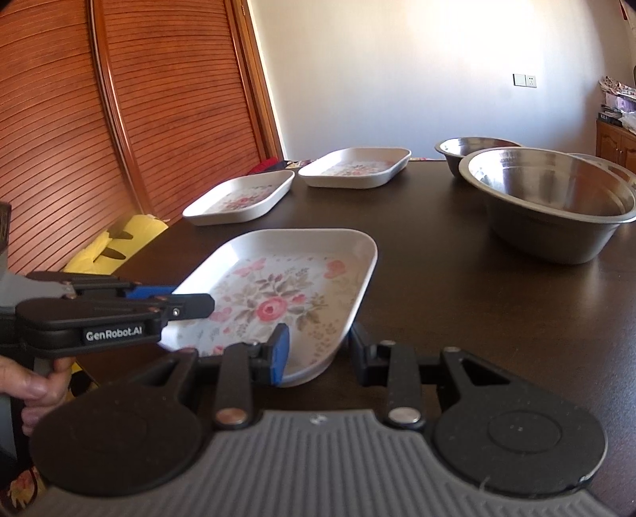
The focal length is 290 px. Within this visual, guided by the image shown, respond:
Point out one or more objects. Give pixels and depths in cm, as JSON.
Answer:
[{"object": "slatted wooden door", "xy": [119, 119], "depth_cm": 63.6}]

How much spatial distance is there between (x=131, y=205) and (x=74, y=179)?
0.216 m

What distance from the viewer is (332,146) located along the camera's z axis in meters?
2.123

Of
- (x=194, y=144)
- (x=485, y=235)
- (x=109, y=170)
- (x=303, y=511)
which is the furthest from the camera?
(x=194, y=144)

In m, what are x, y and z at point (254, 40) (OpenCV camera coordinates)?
(-0.471, -1.581, 1.632)

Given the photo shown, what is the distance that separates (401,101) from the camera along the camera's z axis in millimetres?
1746

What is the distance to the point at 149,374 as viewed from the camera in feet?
0.227

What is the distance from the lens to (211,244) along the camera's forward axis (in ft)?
1.017

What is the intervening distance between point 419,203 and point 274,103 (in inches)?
85.59

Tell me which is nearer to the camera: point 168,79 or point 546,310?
point 546,310

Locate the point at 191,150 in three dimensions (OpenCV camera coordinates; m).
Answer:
(-0.457, -0.393, 0.921)

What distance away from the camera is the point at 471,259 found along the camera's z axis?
20.5 centimetres

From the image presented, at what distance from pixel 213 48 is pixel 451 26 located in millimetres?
1494

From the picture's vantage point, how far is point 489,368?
7.1 centimetres

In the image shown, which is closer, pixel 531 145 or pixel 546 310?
pixel 546 310

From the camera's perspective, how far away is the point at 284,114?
209.9 cm

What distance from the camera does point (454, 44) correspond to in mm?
1365

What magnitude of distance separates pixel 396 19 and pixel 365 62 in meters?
0.403
